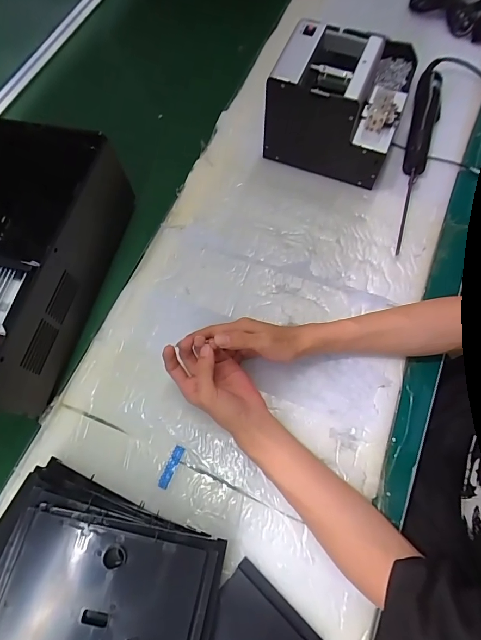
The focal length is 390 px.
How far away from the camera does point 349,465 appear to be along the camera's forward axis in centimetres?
45.7

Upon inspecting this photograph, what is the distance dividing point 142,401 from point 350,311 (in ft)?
0.978

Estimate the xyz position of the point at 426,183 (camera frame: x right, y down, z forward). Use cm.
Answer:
(28.6, -21.0, 60.0)

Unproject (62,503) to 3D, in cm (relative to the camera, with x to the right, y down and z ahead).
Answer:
(-17.4, 18.0, 38.2)

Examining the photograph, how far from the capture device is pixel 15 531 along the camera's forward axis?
1.234ft

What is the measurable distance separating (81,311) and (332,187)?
413 mm

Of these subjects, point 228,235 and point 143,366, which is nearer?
point 143,366

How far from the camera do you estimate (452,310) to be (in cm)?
46.2

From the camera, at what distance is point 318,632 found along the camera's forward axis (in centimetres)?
39.4

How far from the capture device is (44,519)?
0.365 meters

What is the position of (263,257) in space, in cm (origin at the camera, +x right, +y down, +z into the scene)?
(3.3, -9.1, 56.3)

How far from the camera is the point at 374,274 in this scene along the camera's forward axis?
1.804ft

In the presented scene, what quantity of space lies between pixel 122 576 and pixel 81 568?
0.038m

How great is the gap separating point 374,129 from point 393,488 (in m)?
0.474

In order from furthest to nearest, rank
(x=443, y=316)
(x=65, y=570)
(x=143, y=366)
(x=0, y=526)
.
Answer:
(x=143, y=366), (x=443, y=316), (x=0, y=526), (x=65, y=570)

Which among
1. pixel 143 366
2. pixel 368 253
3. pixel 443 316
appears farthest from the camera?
pixel 368 253

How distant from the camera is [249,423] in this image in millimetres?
424

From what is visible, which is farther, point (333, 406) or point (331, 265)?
point (331, 265)

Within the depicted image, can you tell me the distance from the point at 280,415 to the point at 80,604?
0.270 metres

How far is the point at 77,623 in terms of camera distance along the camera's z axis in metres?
0.340

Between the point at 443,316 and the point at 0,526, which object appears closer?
the point at 0,526

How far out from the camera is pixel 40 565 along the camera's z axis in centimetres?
35.1

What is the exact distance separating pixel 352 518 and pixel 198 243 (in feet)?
1.318
